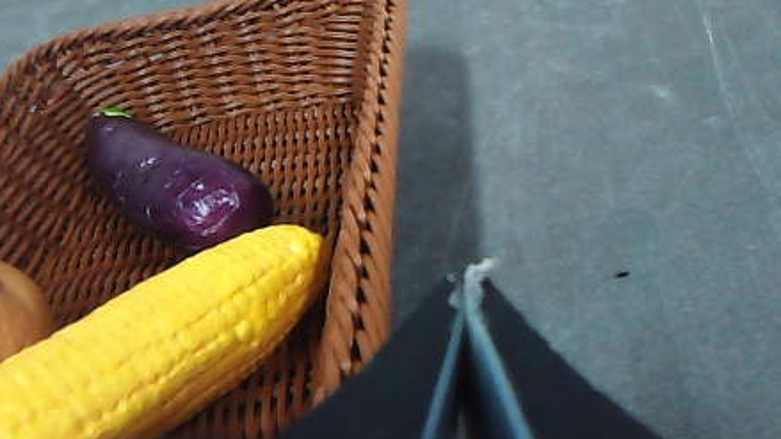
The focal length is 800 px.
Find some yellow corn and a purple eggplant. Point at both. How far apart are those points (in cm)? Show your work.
Yellow corn: pixel (137, 365), depth ≈ 21.6 cm
Purple eggplant: pixel (189, 196), depth ≈ 28.3 cm
Gap across the image ≈ 4.2 cm
Depth gap = 28.3 - 21.6 = 6.7 cm
Distance = sqrt(gap across the image^2 + depth gap^2) = sqrt(4.2^2 + 6.7^2) = 7.9 cm
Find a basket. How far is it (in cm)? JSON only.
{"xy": [280, 80], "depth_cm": 40.4}
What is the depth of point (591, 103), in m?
0.386
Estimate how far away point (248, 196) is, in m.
0.285
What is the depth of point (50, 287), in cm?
32.1
